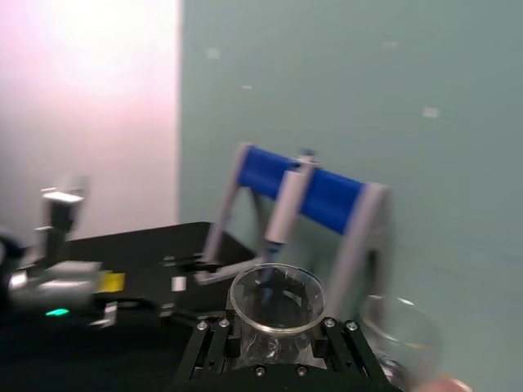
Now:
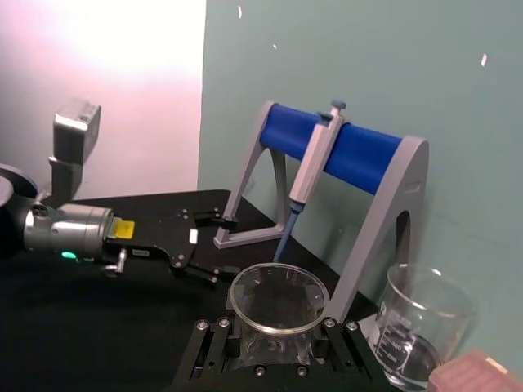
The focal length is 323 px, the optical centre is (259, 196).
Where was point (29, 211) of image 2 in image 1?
[18, 273]
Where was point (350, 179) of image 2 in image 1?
[323, 220]
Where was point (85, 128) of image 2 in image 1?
[75, 199]
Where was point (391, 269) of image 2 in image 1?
[363, 303]
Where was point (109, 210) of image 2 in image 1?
[99, 264]
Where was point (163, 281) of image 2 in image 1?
[148, 325]
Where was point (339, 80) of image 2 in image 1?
[308, 123]
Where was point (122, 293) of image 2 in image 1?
[108, 341]
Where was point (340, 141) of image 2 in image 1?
[312, 185]
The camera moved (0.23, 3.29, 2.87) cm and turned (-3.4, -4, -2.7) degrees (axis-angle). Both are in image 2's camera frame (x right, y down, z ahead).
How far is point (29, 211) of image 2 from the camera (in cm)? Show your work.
Match in image 1: (18, 273)
Lens distortion: small
With the camera's turn undone = (18, 273) rotated by (3.4, 4, 2.7) degrees = (51, 240)
Parallax in y = 240 − 211 = 29 px
Pixels from centre = 240 − 196 = 44 px
Depth = (focal length × move down − pixels from centre × move ahead) ÷ parallax = (323 × 3.29 − 44 × 2.87) ÷ 29 = (1062.67 − 126.28) ÷ 29 = 936.39 ÷ 29 = 32.3 cm
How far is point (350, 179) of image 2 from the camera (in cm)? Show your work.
Match in image 1: (323, 220)
Lens distortion: small
With the camera's turn undone = (323, 220) rotated by (3.4, 4, 2.7) degrees = (346, 205)
Parallax in y = 205 − 179 = 26 px
Pixels from centre = 205 − 196 = 9 px
Depth = (focal length × move down − pixels from centre × move ahead) ÷ parallax = (323 × 3.29 − 9 × 2.87) ÷ 26 = (1062.67 − 25.83) ÷ 26 = 1036.84 ÷ 26 = 39.9 cm
